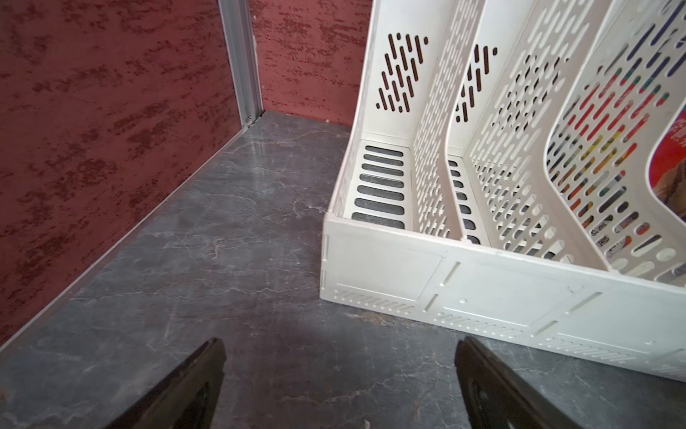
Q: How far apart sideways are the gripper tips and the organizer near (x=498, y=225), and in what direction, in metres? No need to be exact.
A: Something like 0.16 m right.
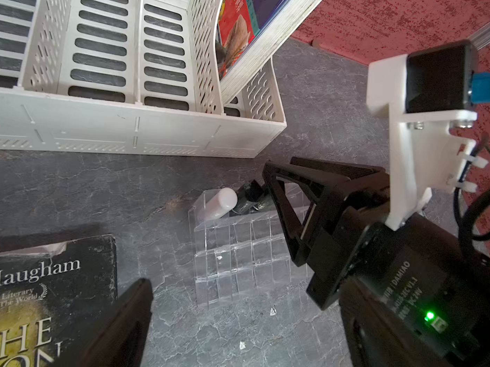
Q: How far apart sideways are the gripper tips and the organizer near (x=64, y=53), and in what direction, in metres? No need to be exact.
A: Something like 0.22 m left.
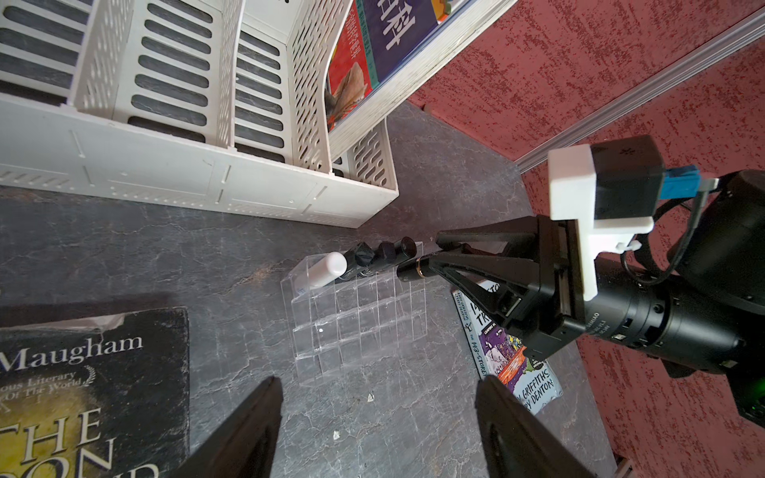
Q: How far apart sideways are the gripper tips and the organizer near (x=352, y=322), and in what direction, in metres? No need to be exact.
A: Something like 0.03 m left.
